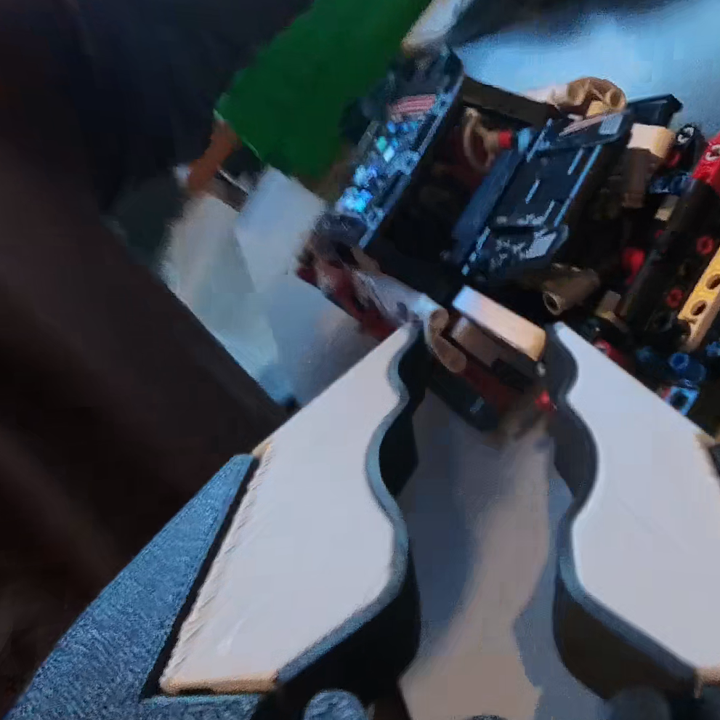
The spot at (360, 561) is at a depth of 76 millimetres.
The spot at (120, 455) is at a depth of 282 millimetres.
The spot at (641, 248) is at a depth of 155 millimetres.
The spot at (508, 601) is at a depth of 173 millimetres.
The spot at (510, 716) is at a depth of 154 millimetres.
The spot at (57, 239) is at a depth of 316 millimetres.
